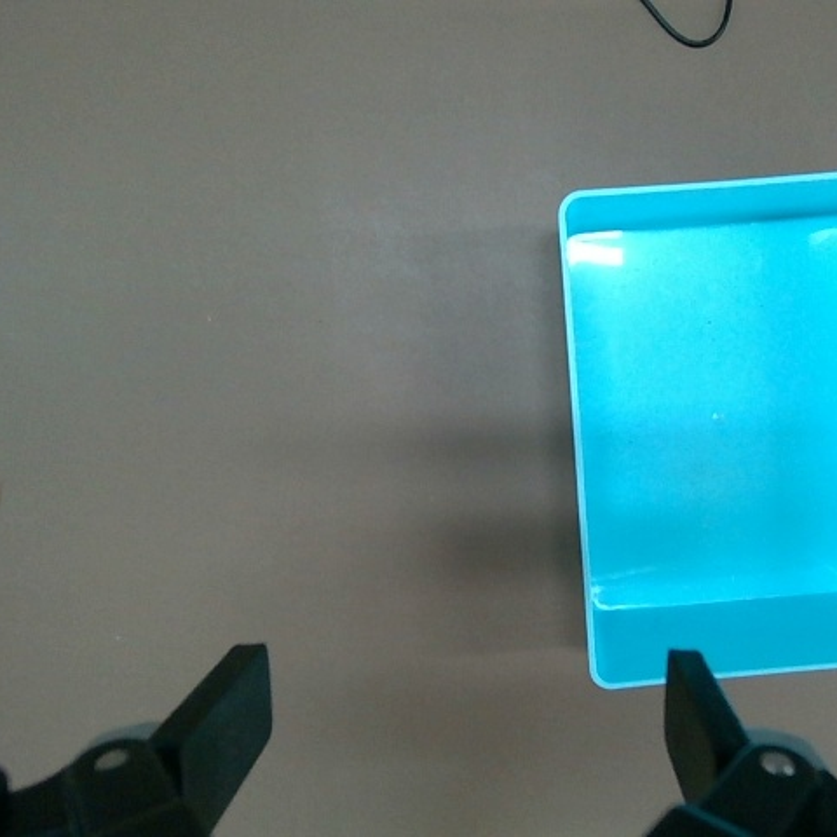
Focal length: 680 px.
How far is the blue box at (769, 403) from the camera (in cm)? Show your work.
Actual size ~ 32.3 cm
Opposite edges: (754, 180), (789, 672)
Size in pixels = sqrt((789 - 754)**2 + (672 - 180)**2) = 493 px
Distance = focal length * actual size / size in pixels = 680 * 32.3 / 493 = 44.6 cm
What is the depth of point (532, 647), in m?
0.543
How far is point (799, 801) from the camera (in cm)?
9.6
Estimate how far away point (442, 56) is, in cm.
49.0
